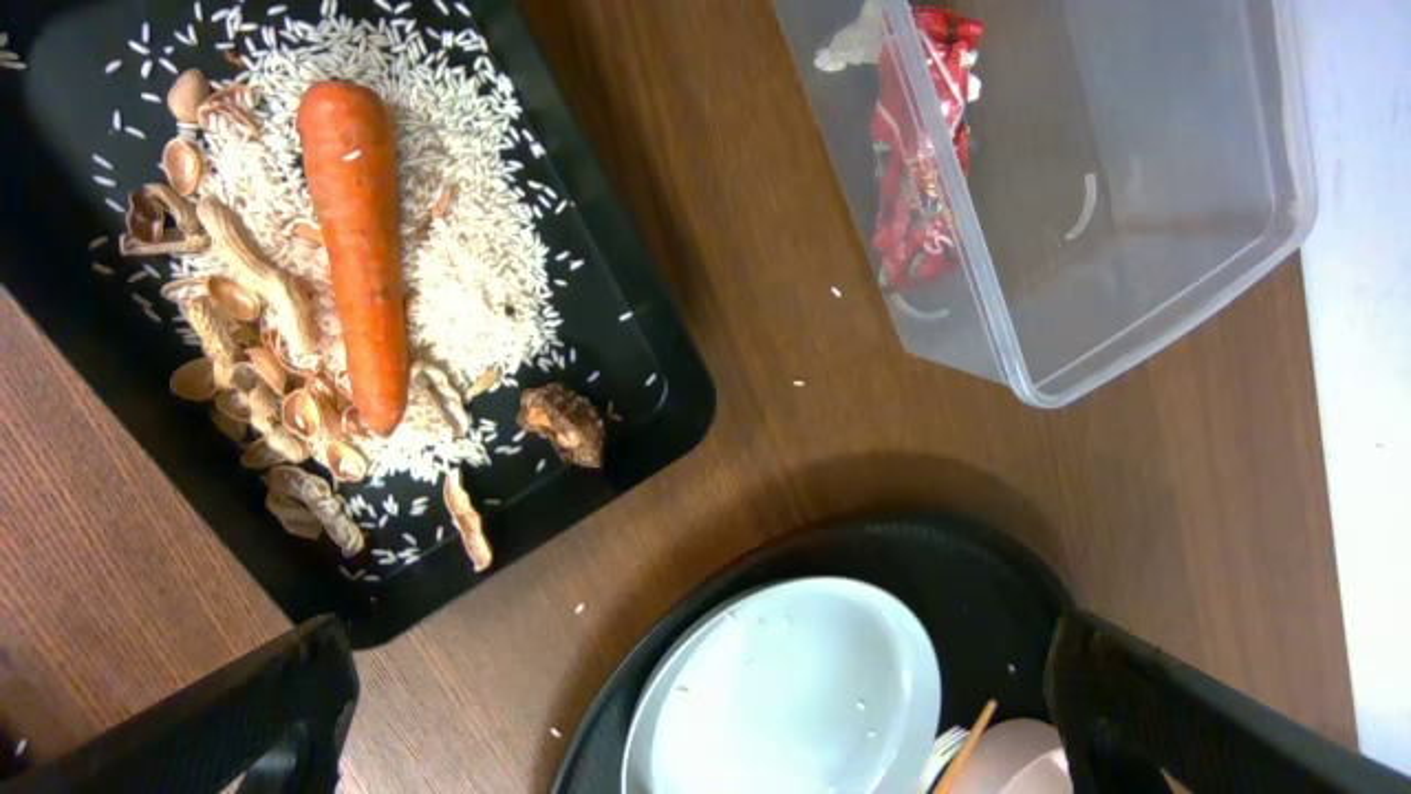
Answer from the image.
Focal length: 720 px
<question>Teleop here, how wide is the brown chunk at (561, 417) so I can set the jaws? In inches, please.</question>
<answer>about 0.9 in</answer>
